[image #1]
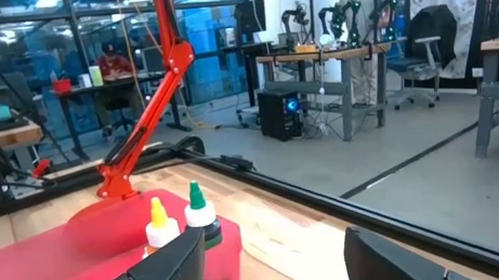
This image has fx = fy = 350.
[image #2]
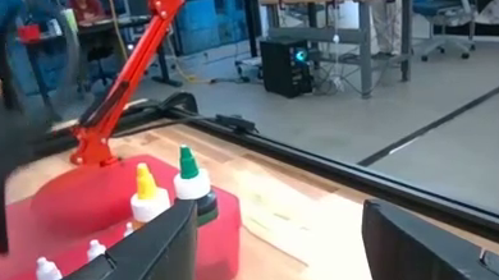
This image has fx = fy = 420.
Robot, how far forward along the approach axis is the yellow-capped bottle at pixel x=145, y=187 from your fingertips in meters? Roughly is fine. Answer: 0.18 meters from the fingertips.
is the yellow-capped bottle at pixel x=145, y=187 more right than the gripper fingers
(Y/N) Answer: N
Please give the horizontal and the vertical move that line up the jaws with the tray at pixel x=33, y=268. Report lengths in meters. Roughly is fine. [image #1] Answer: About 0.25 meters to the left and 0.16 meters down.
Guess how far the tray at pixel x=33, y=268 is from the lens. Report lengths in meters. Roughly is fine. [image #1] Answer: Maybe 0.38 meters.
